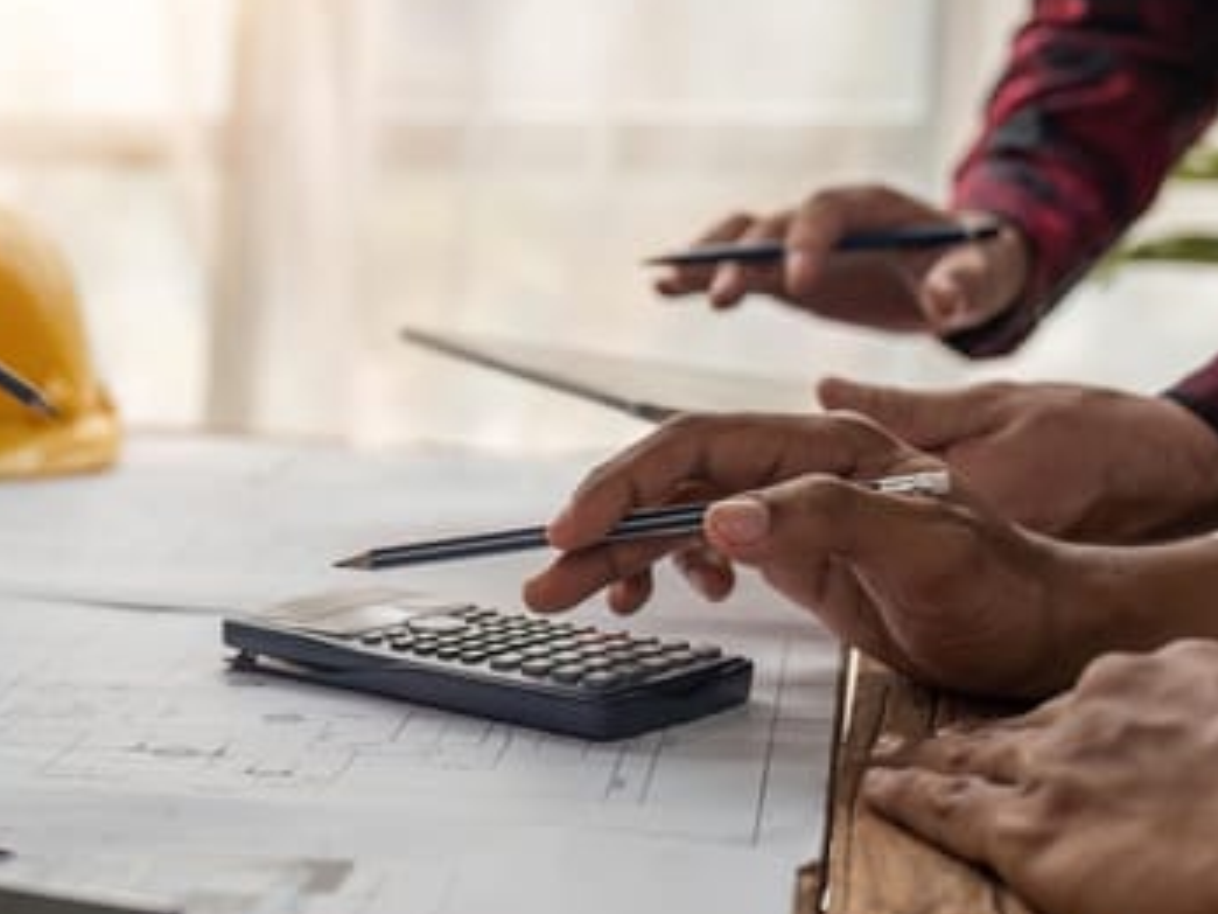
What distance is the calculator at x=491, y=660 from the camera at, in centimetres? Just the number.
=> 101.2
Which is at less depth: the notebook at x=624, y=376 or the pen at x=617, y=534?
=> pen
How distant is the notebook at x=624, y=376 from the calculator at x=491, y=660, in centimetres? Just the number.
=> 29.9
Calculate the distance from the pen at x=617, y=534 to the spot at pixel x=1205, y=607. Report lengths in centimetres. Just the number.
=> 16.4
Is it the spot at pixel x=1205, y=607 or the spot at pixel x=981, y=264 that's closer to the camera?
=> spot at pixel x=1205, y=607
Give me the depth of the spot at pixel x=568, y=712. Report lengths in centimetres. Just the number.
=> 98.4
Along the viewing direction, how far away is the spot at pixel x=1086, y=586, in centimetres? Just the number.
=> 100.1
